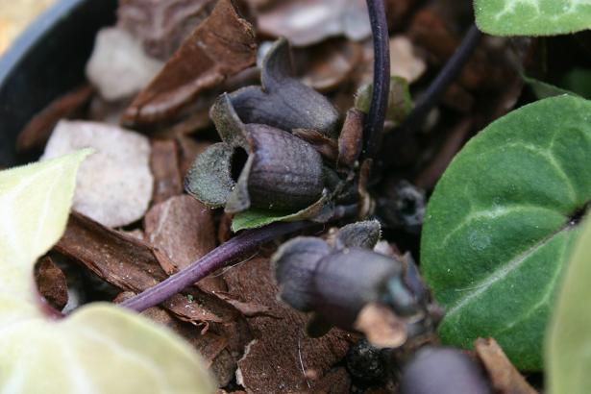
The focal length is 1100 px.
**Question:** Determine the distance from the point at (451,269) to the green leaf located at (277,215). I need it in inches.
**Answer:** 1 in

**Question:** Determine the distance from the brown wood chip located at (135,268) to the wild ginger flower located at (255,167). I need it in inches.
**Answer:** 1 in

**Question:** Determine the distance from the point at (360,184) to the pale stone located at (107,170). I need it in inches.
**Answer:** 2 in

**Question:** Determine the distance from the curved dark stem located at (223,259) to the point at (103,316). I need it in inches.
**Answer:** 1 in

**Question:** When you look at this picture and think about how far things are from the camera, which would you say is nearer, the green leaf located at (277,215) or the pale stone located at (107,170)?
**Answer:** the green leaf

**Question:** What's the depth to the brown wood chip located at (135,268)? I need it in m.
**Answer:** 0.16 m

